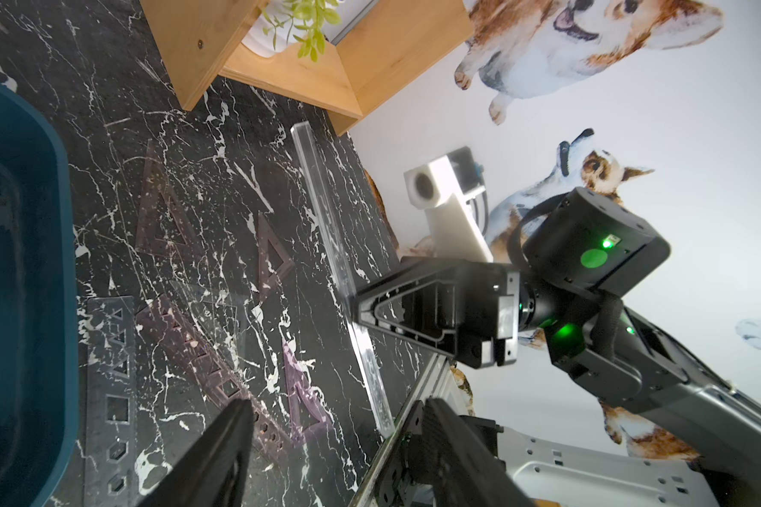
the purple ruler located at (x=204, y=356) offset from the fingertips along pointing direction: 15 centimetres
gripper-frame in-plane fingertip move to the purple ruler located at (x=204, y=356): left: 13 centimetres, down: 12 centimetres
